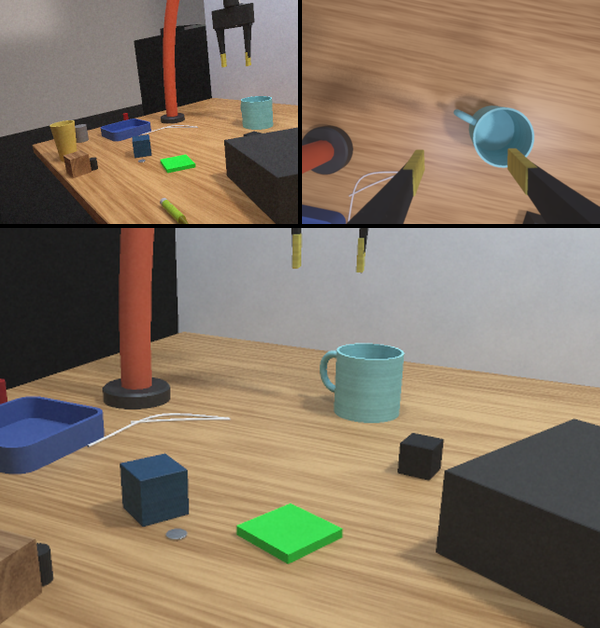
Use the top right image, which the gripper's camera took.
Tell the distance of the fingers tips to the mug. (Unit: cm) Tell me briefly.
approx 19 cm

